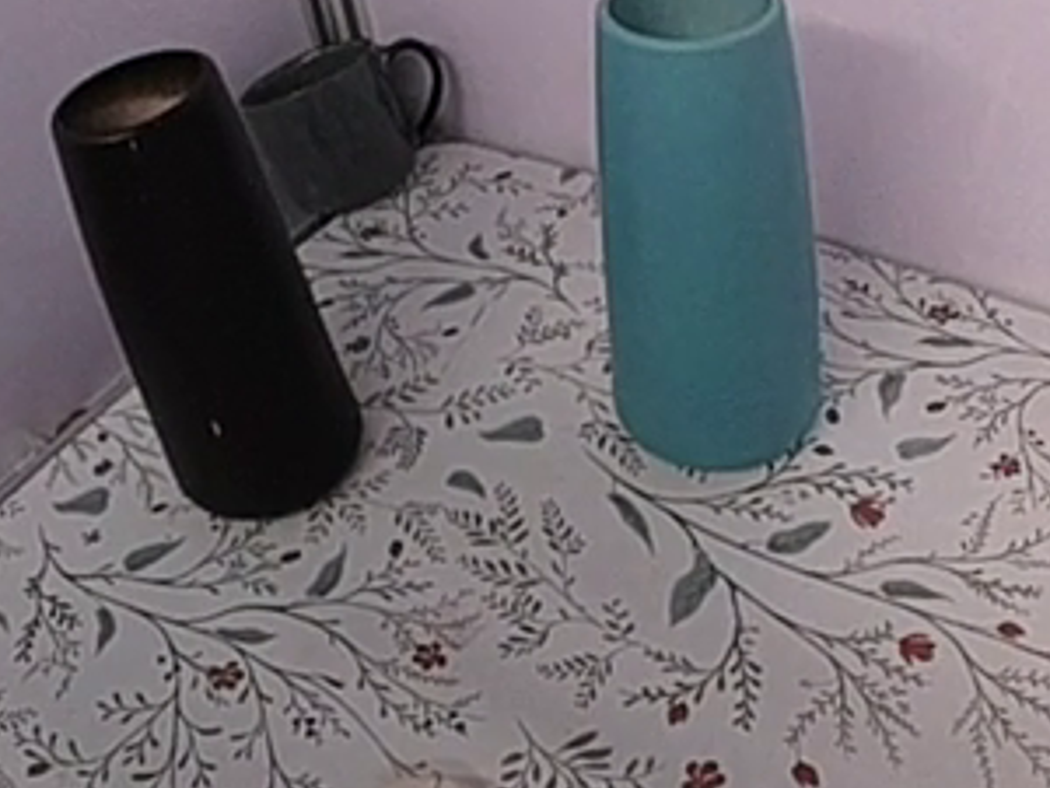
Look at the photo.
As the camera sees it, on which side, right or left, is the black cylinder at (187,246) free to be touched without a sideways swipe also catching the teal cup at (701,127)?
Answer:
left
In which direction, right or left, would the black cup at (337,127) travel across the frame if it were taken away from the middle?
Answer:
left
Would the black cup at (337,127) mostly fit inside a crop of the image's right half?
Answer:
no
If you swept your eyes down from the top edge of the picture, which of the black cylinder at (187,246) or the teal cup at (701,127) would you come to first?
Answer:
the teal cup
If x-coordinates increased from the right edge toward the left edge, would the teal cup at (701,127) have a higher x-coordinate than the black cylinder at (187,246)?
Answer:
no
